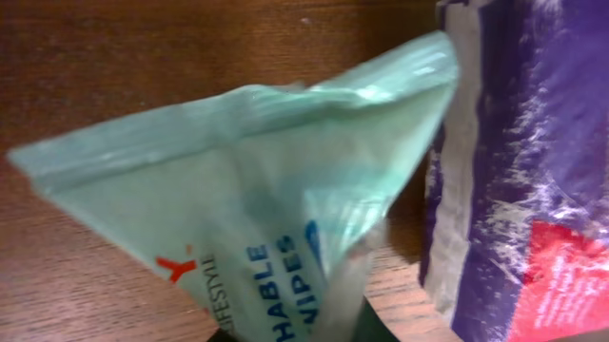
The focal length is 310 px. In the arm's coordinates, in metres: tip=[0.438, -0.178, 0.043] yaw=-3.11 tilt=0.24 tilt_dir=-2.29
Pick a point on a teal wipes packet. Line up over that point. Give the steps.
Teal wipes packet: at (240, 183)
Spot straight below the gripper: (286, 215)
Gap right in the picture ≈ -0.019 m
Gap up in the picture ≈ 0.019 m
Picture right, in the arm's axes = (cos(yaw), sin(yaw)) = (cos(-3.11), sin(-3.11)) = (-1.000, -0.032)
Picture up, in the arm's axes = (-sin(yaw), cos(yaw)) = (0.032, -1.000)
Move = gap right × picture right + gap up × picture up = -0.019 × (-1.000, -0.032) + 0.019 × (0.032, -1.000) = (0.020, -0.018) m
Target = tip + move = (0.438, -0.178) + (0.020, -0.018) = (0.458, -0.196) m
Length of the move = √(0.020² + (-0.018)²) = 0.027 m
Lined up already (within 0.02 m)? 0.027 ≥ 0.02, so no
